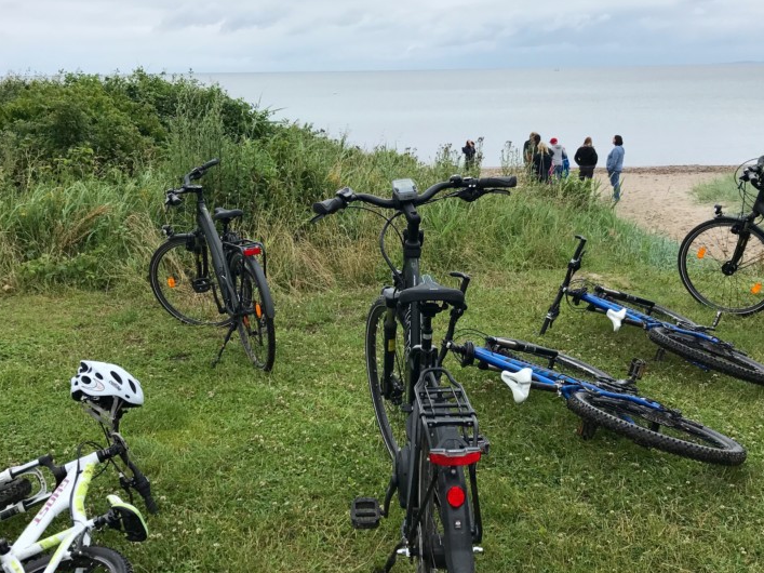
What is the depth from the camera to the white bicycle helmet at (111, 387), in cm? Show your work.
Edge pixels: (70, 381), (144, 395)
True span parallel to the image plane ≈ 32.4 cm
Apparent span = √((144 − 70)² + (395 − 381)²) = 75 px
Focal length ≈ 710 px
Depth = focal length × true span / apparent span = 710 × 32.4 / 75 = 306.7 cm
